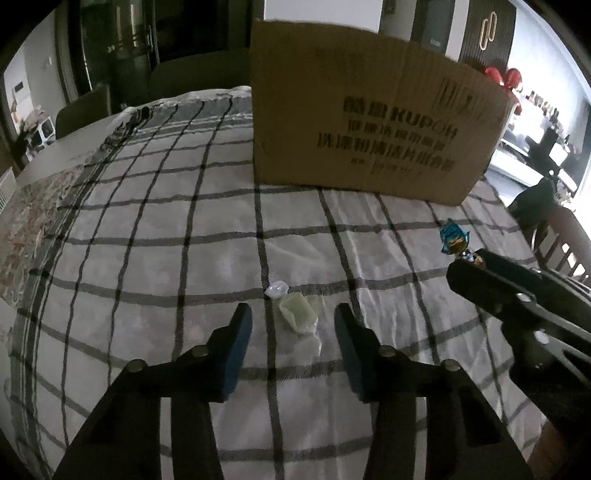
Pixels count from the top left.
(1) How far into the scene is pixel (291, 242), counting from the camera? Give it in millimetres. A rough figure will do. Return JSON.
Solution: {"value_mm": 171}
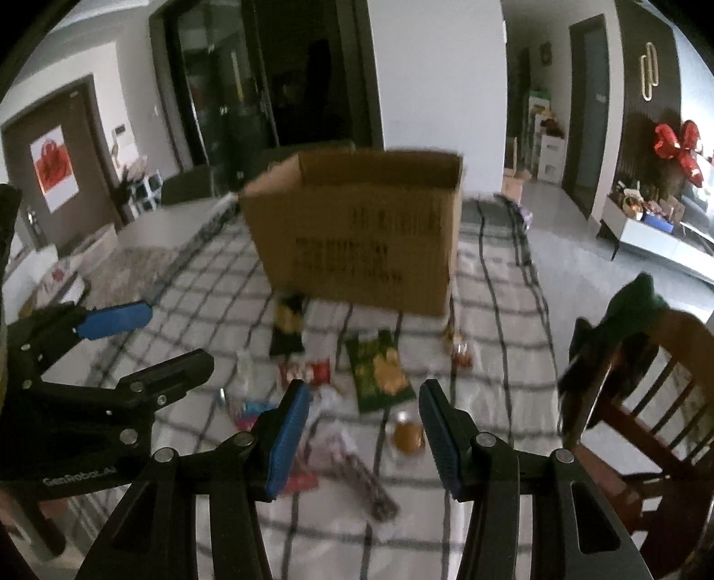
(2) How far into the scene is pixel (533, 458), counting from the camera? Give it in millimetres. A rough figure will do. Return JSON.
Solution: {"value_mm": 63}
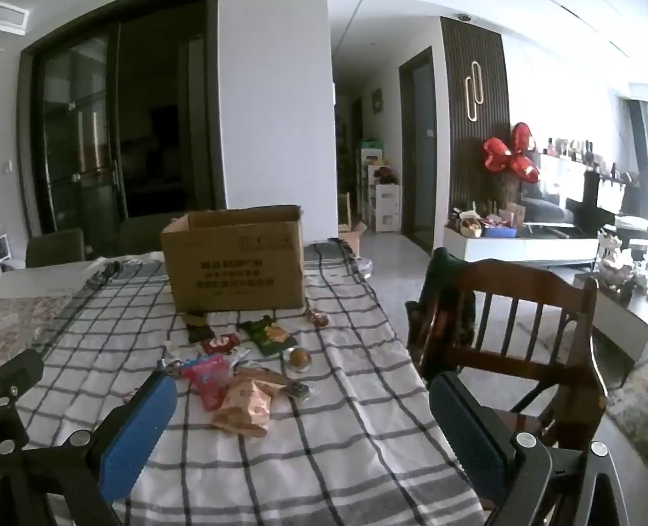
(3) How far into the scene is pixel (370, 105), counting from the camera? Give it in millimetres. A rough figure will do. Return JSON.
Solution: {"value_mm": 4235}
